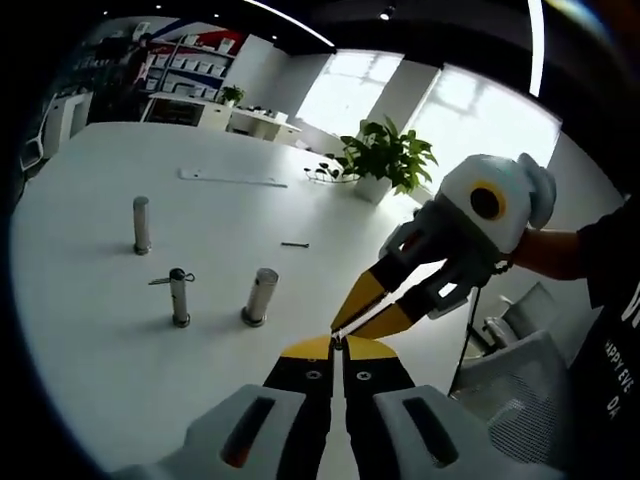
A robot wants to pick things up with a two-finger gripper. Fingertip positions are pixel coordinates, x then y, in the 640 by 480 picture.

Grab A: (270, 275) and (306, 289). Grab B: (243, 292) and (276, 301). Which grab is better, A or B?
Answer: B

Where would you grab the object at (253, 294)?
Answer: [[239, 287], [281, 304]]

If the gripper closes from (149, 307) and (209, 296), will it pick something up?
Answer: Yes

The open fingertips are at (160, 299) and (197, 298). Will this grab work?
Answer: Yes

